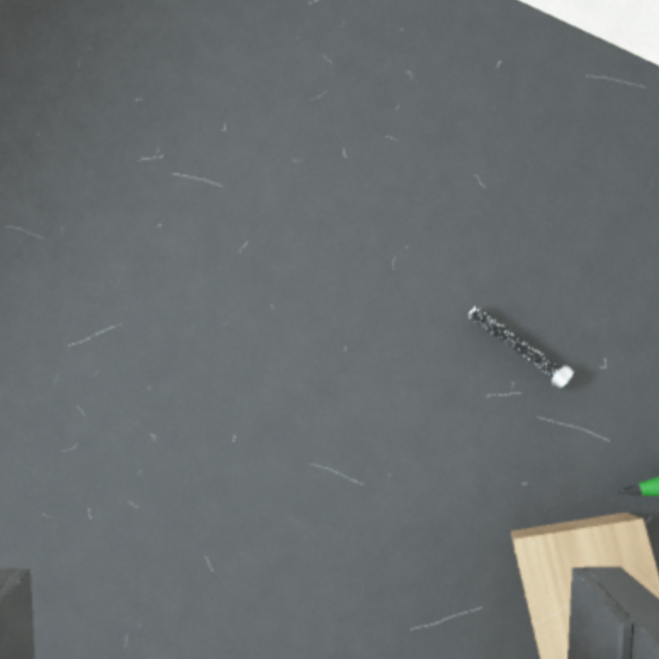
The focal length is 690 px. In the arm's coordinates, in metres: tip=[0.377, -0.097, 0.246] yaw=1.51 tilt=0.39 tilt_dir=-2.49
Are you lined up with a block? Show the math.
Block: at (551, 603)
Spot straight below the gripper: (401, 535)
Gap right in the picture ≈ 0.052 m
Gap up in the picture ≈ -0.018 m
Picture right, in the arm's axes = (cos(yaw), sin(yaw)) = (cos(1.51), sin(1.51)) = (0.061, 0.998)
Picture up, in the arm's axes = (-sin(yaw), cos(yaw)) = (-0.998, 0.061)
Move = gap right · picture right + gap up · picture up = 0.052 · (0.061, 0.998) + (-0.018) · (-0.998, 0.061) = (0.021, 0.051) m
Target = tip + move = (0.377, -0.097) + (0.021, 0.051) = (0.398, -0.046) m
Distance to move = √(0.021² + 0.051²) = 0.055 m
Lined up (within 0.02 m)? 0.055 ≥ 0.02, so no
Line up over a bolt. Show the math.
Bolt: at (523, 349)
Spot straight below the gripper: (401, 535)
Gap right in the picture ≈ 0.049 m
Gap up in the picture ≈ 0.070 m
Picture right, in the arm's axes = (cos(yaw), sin(yaw)) = (cos(1.51), sin(1.51)) = (0.061, 0.998)
Picture up, in the arm's axes = (-sin(yaw), cos(yaw)) = (-0.998, 0.061)
Move = gap right · picture right + gap up · picture up = 0.049 · (0.061, 0.998) + 0.070 · (-0.998, 0.061) = (-0.067, 0.053) m
Target = tip + move = (0.377, -0.097) + (-0.067, 0.053) = (0.310, -0.044) m
Distance to move = √((-0.067)² + 0.053²) = 0.085 m
Lined up already (within 0.02 m)? 0.085 ≥ 0.02, so no
